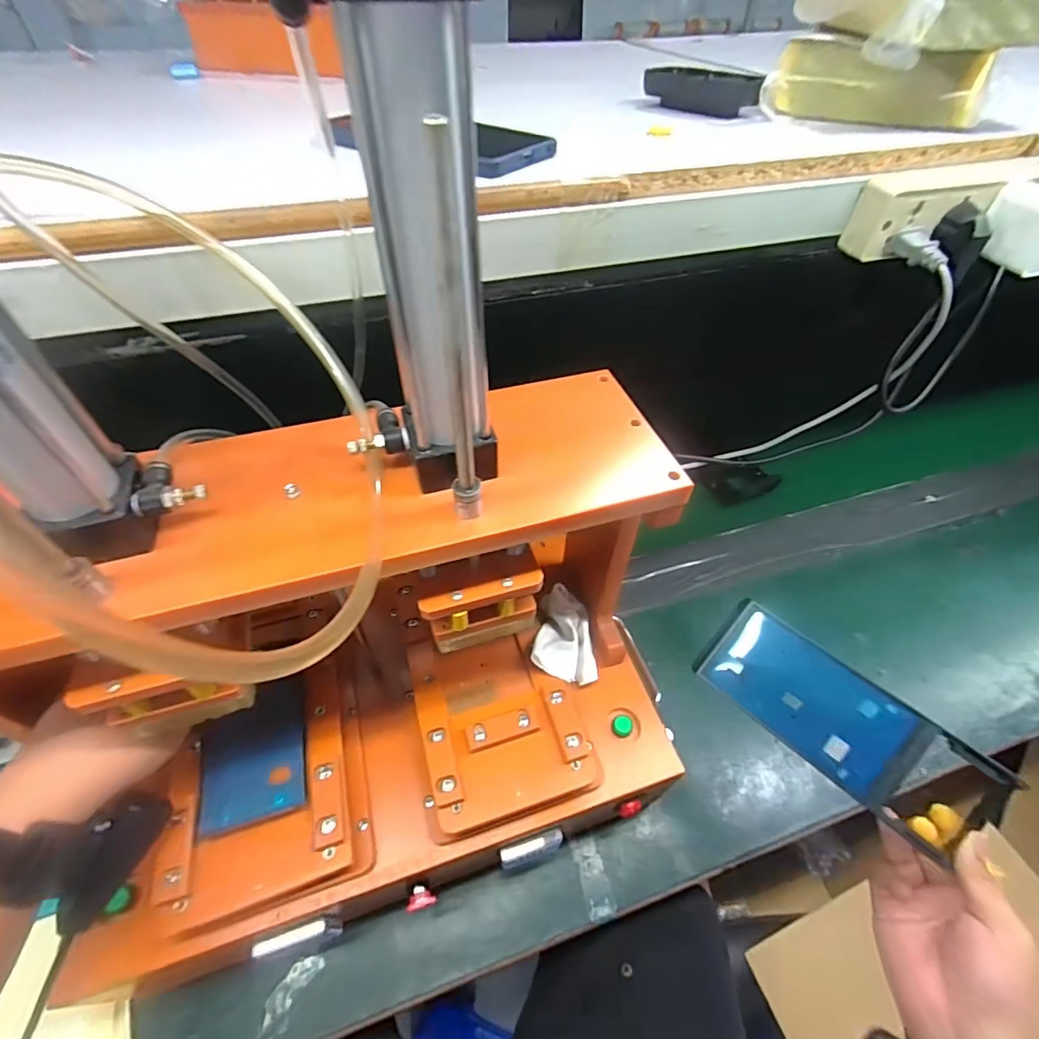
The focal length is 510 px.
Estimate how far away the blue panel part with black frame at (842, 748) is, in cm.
37.2
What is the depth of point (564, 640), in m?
0.430
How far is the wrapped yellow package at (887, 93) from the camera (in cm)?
42.8
